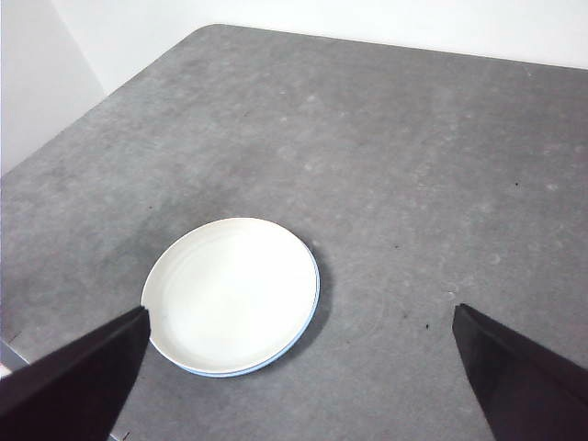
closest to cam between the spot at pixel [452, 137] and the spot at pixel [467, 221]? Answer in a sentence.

The nearer to the camera, of the spot at pixel [452, 137] and the spot at pixel [467, 221], is the spot at pixel [467, 221].

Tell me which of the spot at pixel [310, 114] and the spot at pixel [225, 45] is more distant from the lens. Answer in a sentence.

In this photo, of the spot at pixel [310, 114] and the spot at pixel [225, 45], the more distant one is the spot at pixel [225, 45].

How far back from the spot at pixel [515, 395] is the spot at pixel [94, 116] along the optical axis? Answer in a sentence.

Subtracting the depth of the spot at pixel [515, 395] from that of the spot at pixel [94, 116] gives 737 mm.

